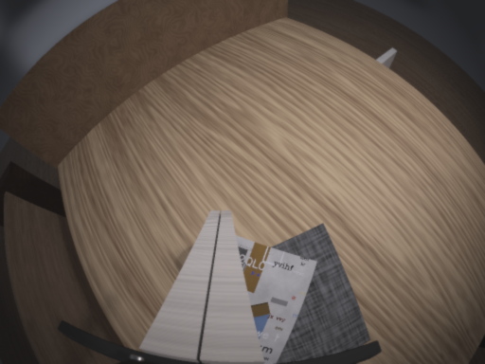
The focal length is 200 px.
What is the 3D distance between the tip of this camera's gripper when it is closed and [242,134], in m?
0.31

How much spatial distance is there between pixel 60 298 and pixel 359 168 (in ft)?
2.88

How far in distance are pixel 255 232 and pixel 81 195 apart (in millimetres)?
454

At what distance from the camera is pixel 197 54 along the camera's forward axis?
574 mm

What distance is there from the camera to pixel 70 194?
0.41m

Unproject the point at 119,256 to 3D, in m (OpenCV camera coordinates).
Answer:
(-0.254, 0.154, 0.338)

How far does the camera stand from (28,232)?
0.36 metres

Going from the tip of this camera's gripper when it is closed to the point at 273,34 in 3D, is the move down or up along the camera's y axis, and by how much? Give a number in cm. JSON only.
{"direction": "up", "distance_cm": 56.7}

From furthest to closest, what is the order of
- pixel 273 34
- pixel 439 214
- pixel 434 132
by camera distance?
pixel 273 34
pixel 434 132
pixel 439 214

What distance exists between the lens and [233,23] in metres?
0.56

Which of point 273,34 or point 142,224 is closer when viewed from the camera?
point 142,224

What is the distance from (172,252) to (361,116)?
20.33 inches

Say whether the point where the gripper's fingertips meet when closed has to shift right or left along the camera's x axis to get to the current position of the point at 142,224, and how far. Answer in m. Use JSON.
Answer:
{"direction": "left", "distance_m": 0.187}

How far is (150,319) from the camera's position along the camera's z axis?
285 mm

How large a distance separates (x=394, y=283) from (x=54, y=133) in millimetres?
924

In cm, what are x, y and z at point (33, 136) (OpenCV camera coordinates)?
(-60.7, -13.3, 33.7)

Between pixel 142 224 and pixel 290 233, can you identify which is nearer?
pixel 290 233

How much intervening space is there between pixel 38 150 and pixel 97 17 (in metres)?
0.42

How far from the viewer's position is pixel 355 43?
1579mm

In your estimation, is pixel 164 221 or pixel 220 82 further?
pixel 220 82

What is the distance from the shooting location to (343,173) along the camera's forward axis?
361 millimetres

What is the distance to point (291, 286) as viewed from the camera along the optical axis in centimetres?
28.5

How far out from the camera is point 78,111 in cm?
42.0

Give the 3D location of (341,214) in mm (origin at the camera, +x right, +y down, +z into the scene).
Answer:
(181, 60, 331)

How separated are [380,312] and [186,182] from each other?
457mm

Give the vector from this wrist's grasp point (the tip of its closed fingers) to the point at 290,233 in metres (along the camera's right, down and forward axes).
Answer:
(0.097, 0.067, 0.195)

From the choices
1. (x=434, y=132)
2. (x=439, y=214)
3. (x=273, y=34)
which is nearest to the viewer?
(x=439, y=214)
